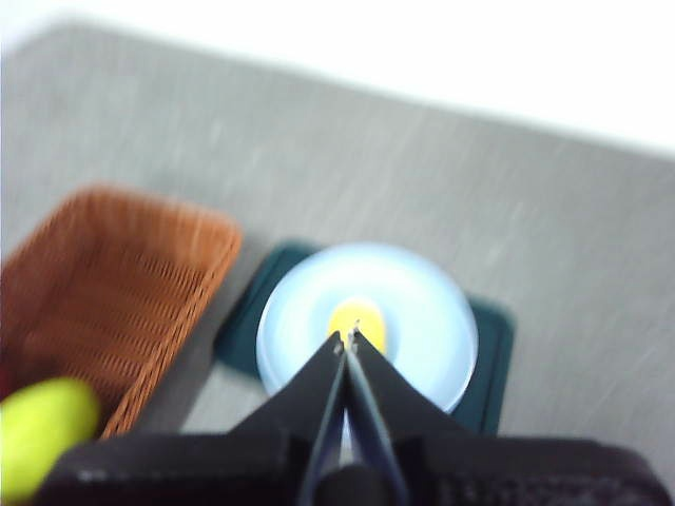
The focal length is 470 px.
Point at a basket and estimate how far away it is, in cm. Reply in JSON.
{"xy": [109, 285], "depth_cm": 48.9}
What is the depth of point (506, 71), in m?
0.68
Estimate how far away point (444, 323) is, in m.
0.46
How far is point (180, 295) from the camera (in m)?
0.48
